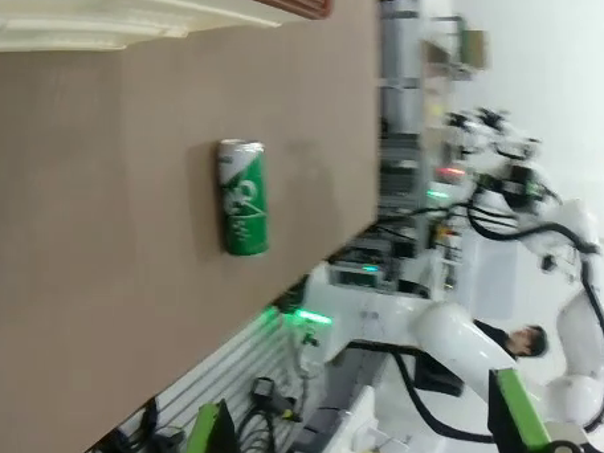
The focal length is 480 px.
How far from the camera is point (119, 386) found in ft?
1.519

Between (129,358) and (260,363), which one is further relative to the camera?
(260,363)

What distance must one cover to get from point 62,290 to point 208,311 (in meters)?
0.270

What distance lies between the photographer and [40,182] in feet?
1.152

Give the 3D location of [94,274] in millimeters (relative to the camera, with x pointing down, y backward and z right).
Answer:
(44, -427, -197)

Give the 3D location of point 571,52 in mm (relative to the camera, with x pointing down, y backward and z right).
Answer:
(-1516, -3443, 2248)

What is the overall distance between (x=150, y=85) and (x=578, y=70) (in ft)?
13.309

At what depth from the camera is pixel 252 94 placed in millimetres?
693

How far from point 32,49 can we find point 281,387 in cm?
88.8

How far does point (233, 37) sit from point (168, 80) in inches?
6.31

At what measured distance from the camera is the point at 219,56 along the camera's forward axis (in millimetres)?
593

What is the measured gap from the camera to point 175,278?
1.841ft

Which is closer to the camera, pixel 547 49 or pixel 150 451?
pixel 150 451

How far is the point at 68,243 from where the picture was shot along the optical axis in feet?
1.275

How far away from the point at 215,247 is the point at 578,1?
13.509ft

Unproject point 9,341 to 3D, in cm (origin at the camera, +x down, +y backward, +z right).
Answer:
(8.6, -32.3, -23.2)

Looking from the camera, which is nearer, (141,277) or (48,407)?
(48,407)

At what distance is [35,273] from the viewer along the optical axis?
0.350 m

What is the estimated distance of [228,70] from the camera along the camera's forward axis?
0.620 m

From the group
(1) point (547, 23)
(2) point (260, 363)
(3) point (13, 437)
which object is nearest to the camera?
(3) point (13, 437)

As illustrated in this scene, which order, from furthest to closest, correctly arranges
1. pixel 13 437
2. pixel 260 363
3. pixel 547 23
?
pixel 547 23, pixel 260 363, pixel 13 437

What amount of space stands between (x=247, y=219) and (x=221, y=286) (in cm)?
11.2

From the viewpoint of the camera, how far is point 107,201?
0.439 metres
